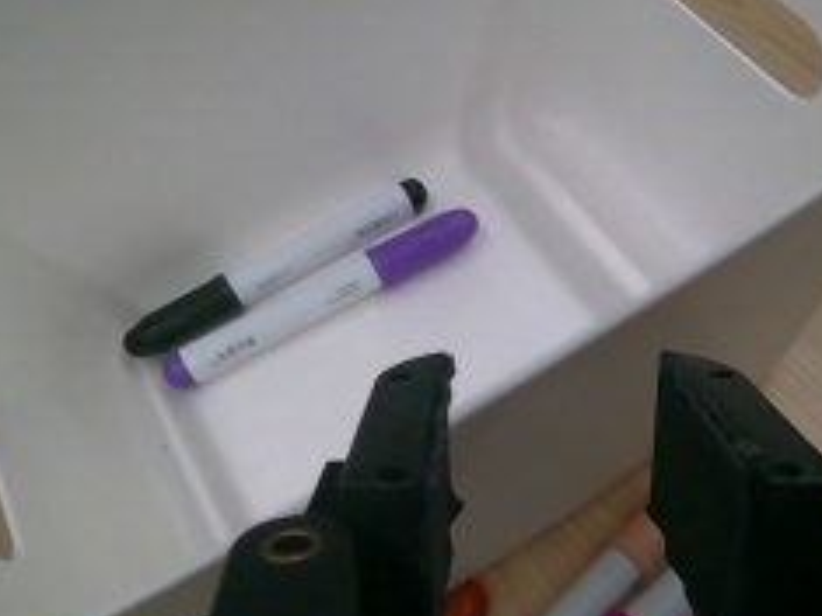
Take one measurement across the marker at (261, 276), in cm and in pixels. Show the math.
Actual span ≈ 13.1 cm
Edge pixels: (127, 351), (421, 188)
Span in the image = √((421 − 127)² + (351 − 188)²) = 336 px
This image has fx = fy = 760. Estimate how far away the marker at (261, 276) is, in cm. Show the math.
Distance = focal length × actual span / span in the image = 760 × 13.1 / 336 = 29.6 cm
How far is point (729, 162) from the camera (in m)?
0.266
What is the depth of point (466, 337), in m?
0.295
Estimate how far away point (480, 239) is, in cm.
31.6
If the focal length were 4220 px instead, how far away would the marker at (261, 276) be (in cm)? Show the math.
Distance = focal length × actual span / span in the image = 4220 × 13.1 / 336 = 164.5 cm
